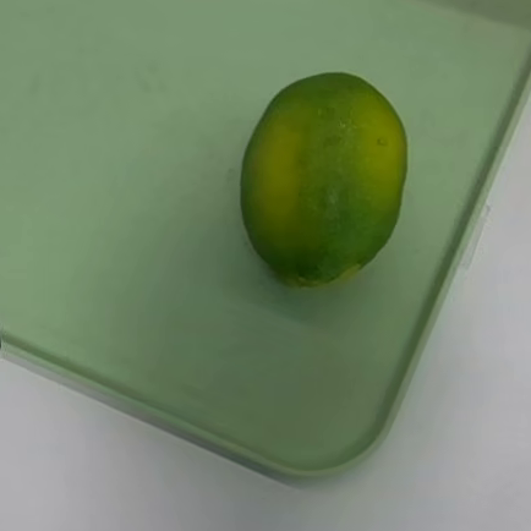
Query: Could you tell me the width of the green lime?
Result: 61mm
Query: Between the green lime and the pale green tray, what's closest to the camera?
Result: The green lime
